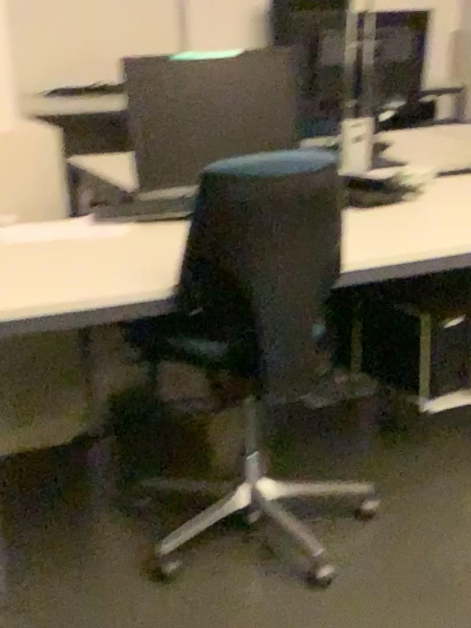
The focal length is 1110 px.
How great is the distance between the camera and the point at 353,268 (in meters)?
2.85

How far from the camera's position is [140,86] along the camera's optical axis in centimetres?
322

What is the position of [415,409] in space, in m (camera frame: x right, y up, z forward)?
(0.57, -0.30, 3.46)

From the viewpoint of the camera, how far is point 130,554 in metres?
2.85

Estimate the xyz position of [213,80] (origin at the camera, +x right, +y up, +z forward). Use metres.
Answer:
(-0.06, 0.66, 3.27)

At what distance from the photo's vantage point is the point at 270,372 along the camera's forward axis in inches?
103

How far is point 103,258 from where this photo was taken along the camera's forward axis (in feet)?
9.49

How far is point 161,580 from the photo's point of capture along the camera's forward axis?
106 inches

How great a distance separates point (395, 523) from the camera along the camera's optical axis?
9.70 feet

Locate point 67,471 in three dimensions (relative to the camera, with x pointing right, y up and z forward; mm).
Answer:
(-507, -476, 3351)

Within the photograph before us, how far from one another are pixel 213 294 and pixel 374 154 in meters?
1.41

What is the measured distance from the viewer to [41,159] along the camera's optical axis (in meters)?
3.32

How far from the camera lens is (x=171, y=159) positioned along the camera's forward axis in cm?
325
